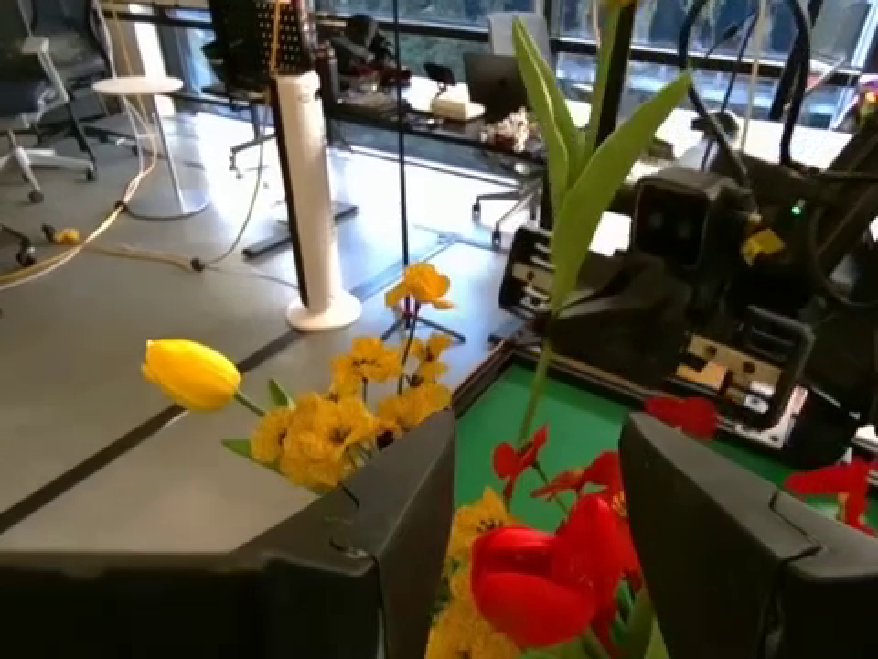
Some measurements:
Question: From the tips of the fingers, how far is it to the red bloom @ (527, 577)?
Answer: I'd put it at 7.0 cm.

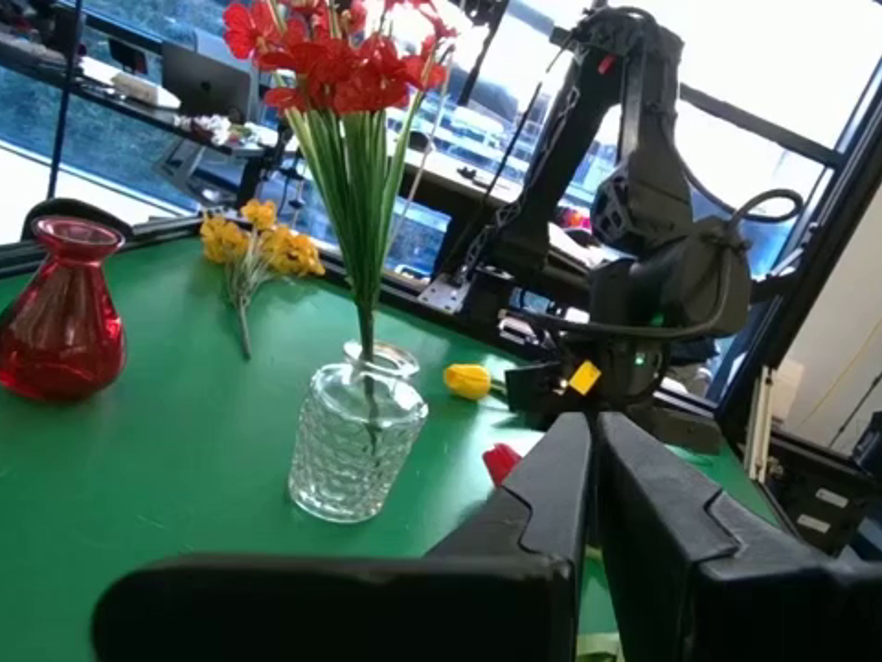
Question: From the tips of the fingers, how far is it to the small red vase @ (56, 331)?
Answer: I'd put it at 37.4 cm.

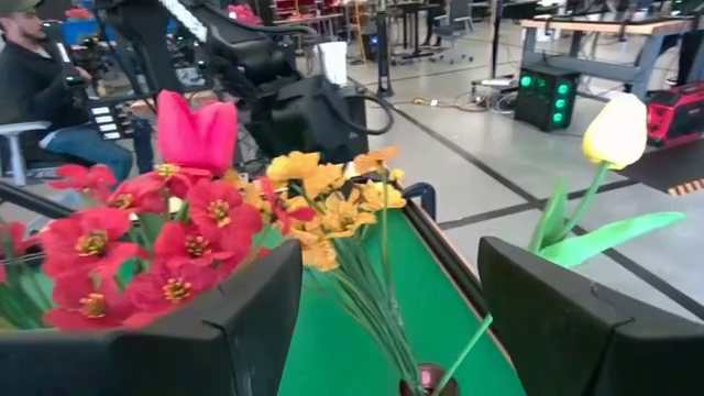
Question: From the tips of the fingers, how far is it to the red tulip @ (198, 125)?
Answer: I'd put it at 13.4 cm.

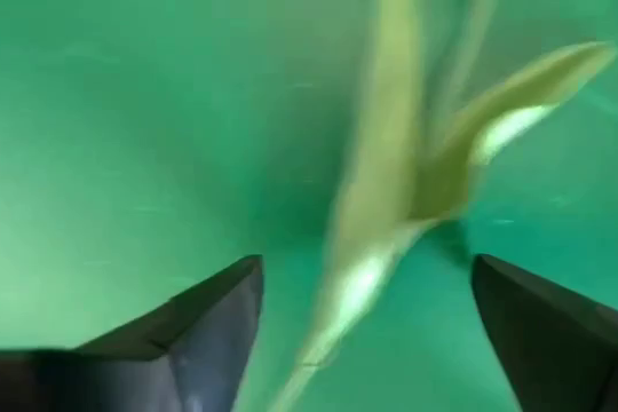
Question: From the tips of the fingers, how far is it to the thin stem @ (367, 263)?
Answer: I'd put it at 0.3 cm.

